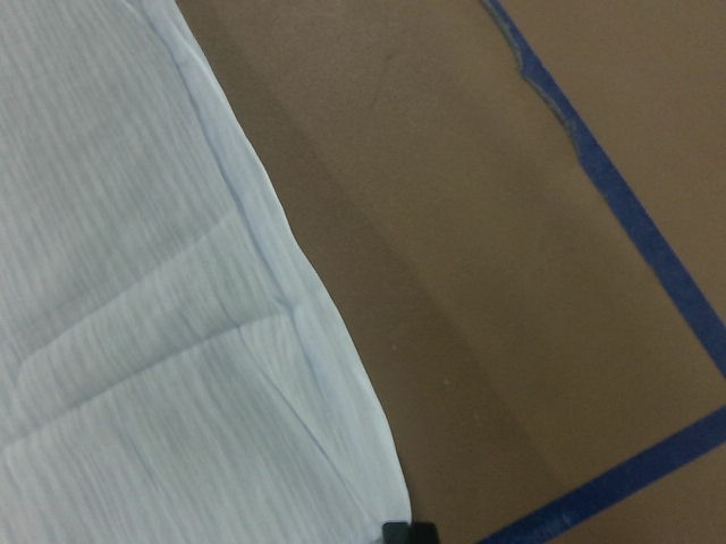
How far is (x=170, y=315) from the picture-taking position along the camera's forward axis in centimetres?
20.3

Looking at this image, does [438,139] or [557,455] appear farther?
[438,139]

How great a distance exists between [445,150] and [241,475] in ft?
0.468

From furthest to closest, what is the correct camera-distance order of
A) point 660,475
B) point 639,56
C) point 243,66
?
point 243,66 > point 639,56 > point 660,475

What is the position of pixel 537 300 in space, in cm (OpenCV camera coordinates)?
(6.2, 1.1, 18.8)

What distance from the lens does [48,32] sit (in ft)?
0.754

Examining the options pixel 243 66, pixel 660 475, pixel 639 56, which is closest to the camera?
pixel 660 475

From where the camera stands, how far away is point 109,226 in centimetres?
21.2

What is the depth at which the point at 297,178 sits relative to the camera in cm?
20.6

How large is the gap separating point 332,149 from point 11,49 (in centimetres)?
15.4

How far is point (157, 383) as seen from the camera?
0.200m

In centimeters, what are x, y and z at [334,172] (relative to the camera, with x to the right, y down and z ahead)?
(-1.2, -3.8, 20.4)

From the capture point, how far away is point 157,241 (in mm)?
208

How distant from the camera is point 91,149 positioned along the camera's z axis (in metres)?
0.218

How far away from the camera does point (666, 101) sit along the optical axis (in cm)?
19.2

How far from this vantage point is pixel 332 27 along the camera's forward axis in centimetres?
21.4

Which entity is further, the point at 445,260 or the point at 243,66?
the point at 243,66

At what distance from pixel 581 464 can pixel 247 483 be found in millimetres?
117

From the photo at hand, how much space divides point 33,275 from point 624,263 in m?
0.229

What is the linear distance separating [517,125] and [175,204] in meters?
0.137

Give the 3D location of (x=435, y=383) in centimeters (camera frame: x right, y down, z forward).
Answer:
(2.5, 4.1, 18.8)

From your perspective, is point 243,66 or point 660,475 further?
point 243,66

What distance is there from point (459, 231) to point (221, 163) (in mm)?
98
